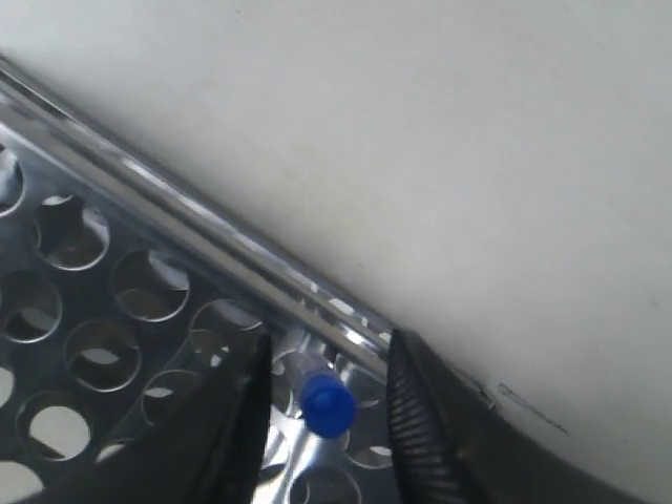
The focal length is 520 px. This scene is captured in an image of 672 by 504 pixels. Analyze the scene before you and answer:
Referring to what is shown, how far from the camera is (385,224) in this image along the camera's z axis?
23.7 centimetres

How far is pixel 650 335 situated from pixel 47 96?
290 mm

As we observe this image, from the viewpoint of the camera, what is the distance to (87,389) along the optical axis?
15.2 cm

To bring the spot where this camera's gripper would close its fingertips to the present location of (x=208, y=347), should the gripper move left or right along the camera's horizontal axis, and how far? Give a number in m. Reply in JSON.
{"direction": "left", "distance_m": 0.036}

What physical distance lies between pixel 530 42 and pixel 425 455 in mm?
201

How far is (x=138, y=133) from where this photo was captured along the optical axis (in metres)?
0.227

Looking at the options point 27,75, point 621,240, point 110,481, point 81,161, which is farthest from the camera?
point 621,240

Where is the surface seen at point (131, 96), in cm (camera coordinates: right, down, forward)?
(-8.7, -5.8, 22.5)

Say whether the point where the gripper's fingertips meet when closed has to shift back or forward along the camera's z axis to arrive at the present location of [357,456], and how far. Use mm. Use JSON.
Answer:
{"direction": "forward", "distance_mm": 36}

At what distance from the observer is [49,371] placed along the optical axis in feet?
0.495

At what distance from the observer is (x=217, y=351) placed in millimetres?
152

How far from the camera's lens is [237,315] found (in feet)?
0.491

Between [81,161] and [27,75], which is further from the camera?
[27,75]

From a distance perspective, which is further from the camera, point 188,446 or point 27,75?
point 27,75

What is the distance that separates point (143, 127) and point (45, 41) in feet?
0.171

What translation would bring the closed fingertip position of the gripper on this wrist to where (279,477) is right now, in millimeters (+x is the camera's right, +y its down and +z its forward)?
(-16, 42, 37)

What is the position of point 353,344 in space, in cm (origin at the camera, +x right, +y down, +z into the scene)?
(0.6, 3.5, 15.6)

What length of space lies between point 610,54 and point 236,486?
0.236m

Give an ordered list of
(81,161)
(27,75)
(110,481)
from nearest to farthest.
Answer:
(110,481), (81,161), (27,75)

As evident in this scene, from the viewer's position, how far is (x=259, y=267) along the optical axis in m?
0.166

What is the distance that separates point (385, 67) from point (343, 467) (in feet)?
0.528

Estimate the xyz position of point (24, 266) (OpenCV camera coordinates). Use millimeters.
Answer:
(-87, 10, 146)

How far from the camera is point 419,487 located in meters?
0.090

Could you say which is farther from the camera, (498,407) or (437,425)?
(498,407)

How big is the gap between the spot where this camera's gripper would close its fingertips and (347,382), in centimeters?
3.4

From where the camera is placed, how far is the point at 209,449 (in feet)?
0.230
